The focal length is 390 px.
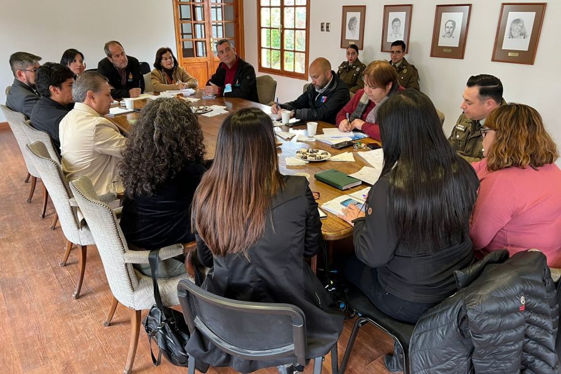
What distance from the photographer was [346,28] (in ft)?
18.3

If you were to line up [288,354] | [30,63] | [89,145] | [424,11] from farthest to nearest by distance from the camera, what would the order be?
[424,11]
[30,63]
[89,145]
[288,354]

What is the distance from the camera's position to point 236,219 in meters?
1.20

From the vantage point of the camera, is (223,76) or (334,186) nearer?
(334,186)

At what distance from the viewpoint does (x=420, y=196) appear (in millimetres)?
1254

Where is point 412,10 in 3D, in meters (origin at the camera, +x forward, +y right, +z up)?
(4.71, 1.58, 2.10)

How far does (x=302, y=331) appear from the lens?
1121 mm

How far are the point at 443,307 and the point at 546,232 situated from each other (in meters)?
0.63

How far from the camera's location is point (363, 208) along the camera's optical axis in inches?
64.6

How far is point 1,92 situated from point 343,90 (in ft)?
17.5

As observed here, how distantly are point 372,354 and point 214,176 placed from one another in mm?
1211

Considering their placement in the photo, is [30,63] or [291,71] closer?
[30,63]

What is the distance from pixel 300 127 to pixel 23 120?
6.43 ft

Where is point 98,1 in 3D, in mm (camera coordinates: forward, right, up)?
(6051, -2793, 2850)

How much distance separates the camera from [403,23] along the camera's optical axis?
482 cm

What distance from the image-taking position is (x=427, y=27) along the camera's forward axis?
4.62m

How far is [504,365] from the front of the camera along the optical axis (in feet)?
3.76

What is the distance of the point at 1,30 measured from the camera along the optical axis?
5.57 m

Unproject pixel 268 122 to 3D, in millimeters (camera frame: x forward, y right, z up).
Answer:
(1266, -37, 209)

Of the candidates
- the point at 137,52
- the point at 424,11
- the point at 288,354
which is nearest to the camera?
the point at 288,354

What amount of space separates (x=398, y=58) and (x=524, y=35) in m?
1.35

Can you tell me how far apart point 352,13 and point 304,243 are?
4.94 m

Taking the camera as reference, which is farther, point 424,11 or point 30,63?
point 424,11
